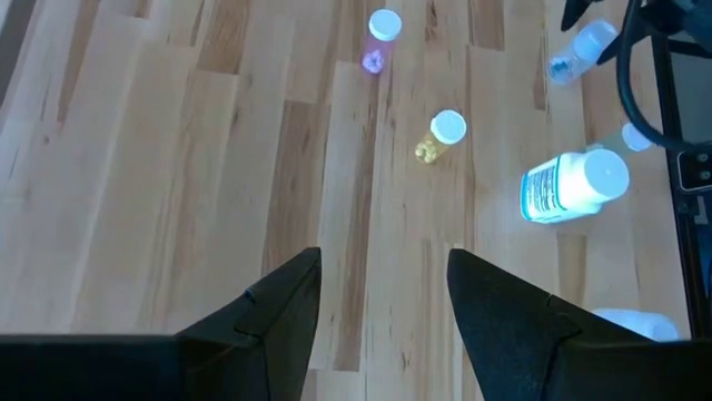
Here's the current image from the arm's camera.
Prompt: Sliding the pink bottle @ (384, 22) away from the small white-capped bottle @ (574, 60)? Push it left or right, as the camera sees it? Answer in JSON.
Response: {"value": "left"}

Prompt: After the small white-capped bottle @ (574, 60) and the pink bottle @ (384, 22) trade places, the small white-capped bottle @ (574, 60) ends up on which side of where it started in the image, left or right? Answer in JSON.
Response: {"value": "left"}

